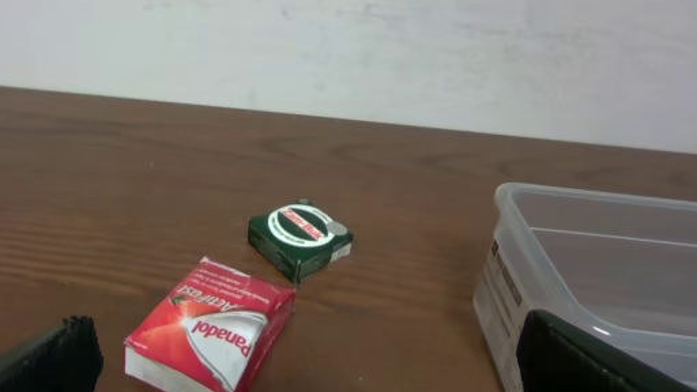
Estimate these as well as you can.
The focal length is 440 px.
Would turning the camera left swing it toward or away from the red box at (200, 343)? Toward
Splitting the image down the middle and listing items per half, on which half's list, right or left, does the red box at (200, 343) not appear? Right
